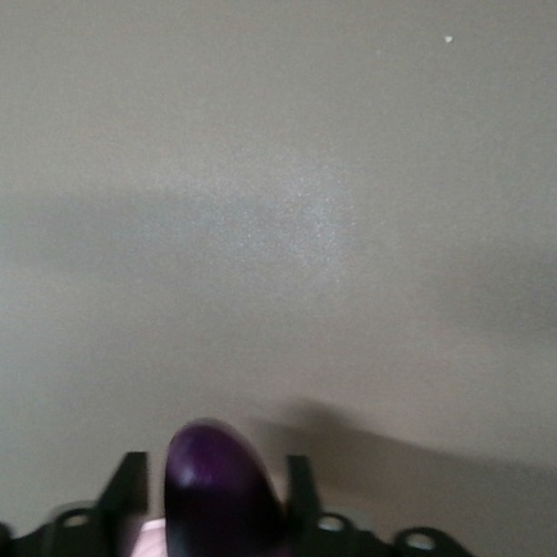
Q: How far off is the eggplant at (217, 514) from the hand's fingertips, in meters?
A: 0.017 m
